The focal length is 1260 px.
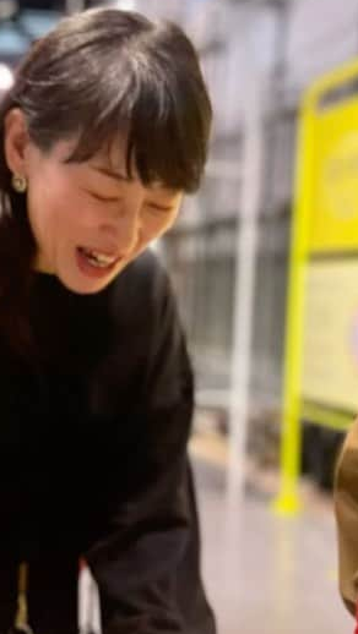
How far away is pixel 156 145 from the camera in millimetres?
1149

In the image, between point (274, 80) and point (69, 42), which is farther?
point (274, 80)

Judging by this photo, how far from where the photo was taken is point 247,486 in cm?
608

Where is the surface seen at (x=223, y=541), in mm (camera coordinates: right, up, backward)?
(165, -831, -4638)

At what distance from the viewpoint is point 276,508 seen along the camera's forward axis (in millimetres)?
5433

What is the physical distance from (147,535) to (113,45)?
496mm

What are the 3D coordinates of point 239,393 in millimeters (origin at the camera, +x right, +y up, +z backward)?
(275, -349, -5730)

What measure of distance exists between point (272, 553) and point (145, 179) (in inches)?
137

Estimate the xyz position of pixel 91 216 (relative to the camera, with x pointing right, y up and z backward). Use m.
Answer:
(-0.08, 0.09, -1.17)

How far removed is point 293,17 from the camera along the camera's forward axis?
780cm

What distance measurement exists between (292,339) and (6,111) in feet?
14.2

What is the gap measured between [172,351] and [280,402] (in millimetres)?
6393

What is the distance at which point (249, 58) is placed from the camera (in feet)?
28.5

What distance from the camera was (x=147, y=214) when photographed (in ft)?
3.92

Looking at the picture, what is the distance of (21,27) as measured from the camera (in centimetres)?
1176

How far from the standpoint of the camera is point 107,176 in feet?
3.81

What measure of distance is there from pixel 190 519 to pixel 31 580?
182mm

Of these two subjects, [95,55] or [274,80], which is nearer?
[95,55]

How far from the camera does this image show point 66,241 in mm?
1198

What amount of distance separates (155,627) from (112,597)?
6 cm
